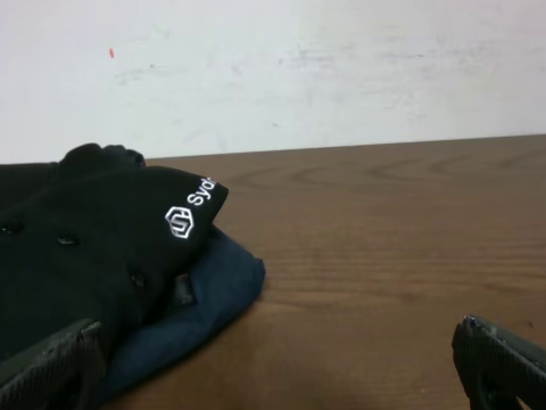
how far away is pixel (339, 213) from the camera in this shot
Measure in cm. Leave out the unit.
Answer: 44.9
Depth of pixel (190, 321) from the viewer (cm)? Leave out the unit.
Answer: 26.8
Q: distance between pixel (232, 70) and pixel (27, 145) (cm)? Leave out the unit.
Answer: 35.6
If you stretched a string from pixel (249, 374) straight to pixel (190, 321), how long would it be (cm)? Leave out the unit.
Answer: 5.9
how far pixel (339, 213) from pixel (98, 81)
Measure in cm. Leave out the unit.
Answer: 40.8
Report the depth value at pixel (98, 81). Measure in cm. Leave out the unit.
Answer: 55.6
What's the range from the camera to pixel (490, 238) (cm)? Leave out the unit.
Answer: 39.2
